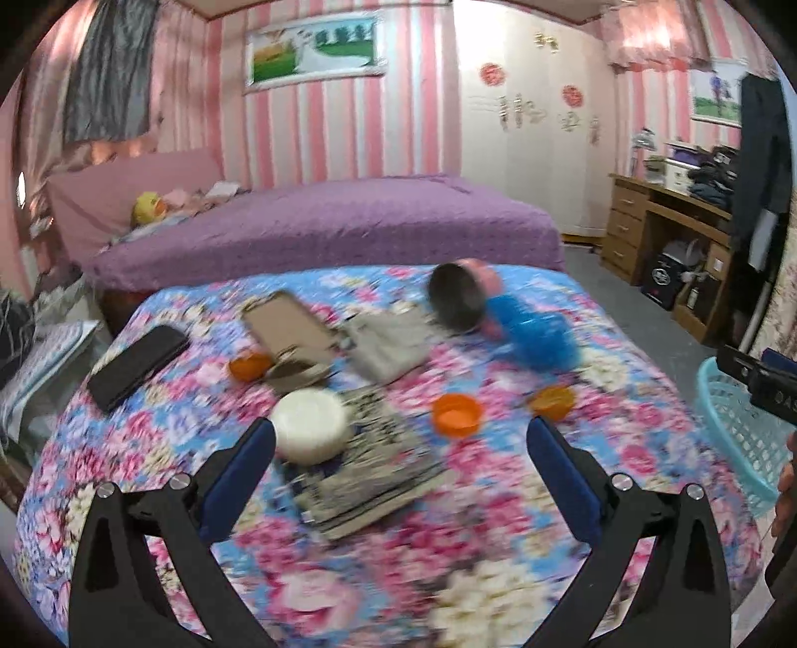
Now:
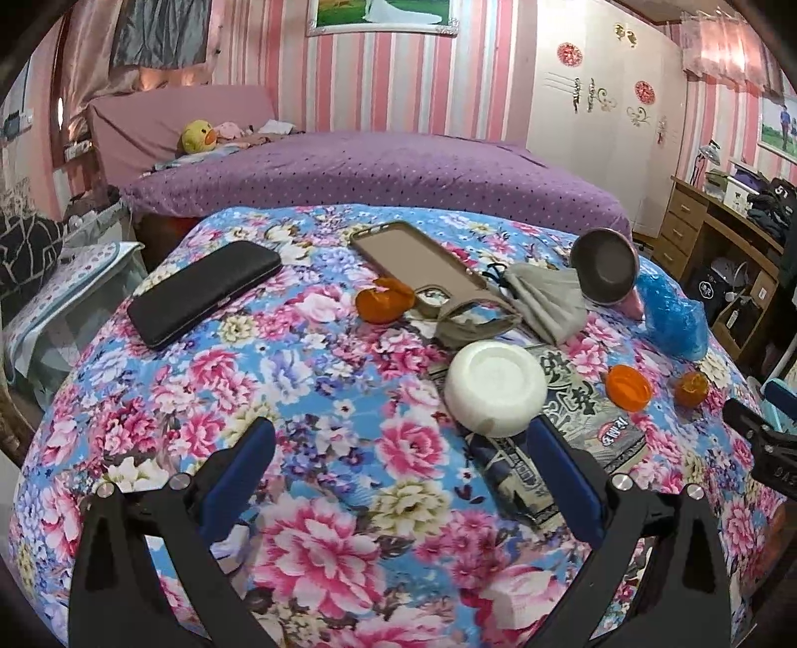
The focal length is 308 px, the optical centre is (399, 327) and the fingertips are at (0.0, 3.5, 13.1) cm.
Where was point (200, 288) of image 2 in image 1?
[134, 365]
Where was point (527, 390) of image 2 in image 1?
[322, 427]
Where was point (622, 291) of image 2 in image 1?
[475, 318]
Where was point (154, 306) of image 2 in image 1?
[105, 381]
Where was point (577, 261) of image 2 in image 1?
[436, 296]
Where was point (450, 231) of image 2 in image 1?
[324, 291]
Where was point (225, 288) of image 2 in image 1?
[150, 365]
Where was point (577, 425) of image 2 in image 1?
[374, 455]
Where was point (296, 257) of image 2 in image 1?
[201, 334]
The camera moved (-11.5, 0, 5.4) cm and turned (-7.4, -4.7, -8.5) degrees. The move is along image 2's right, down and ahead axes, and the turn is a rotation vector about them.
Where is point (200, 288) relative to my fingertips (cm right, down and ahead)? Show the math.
Same point in image 1: (134, 365)
Lens distortion: too large to triangulate
Depth by eye ≈ 22.9 cm
Right of the camera ≈ -17.6 cm
Down from the camera ≈ -3.5 cm
From the fingertips = (right, down, depth) − fingertips = (-17.6, -3.5, 22.9) − (0.0, 3.5, 13.1) = (-17.6, -7.0, 9.8) cm
Is that point where the fingertips would close? no
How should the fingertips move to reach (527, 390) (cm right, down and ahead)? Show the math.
Same point in image 1: (322, 427)
Lens distortion: too large to triangulate
Depth by eye ≈ 15.8 cm
Right of the camera ≈ 7.1 cm
Down from the camera ≈ 3.5 cm
From the fingertips = (right, down, depth) − fingertips = (7.1, 3.5, 15.8) − (0.0, 3.5, 13.1) = (7.1, 0.0, 2.7) cm
Is that point where the fingertips would close? no
